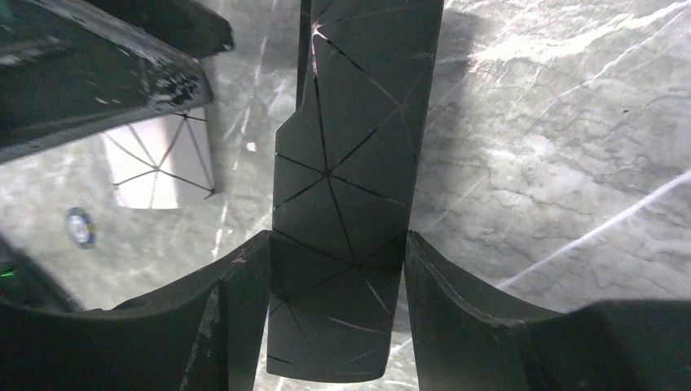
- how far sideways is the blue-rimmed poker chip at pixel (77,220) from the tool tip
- left: 24.6 centimetres
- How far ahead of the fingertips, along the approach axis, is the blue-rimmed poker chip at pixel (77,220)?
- 10.6 centimetres
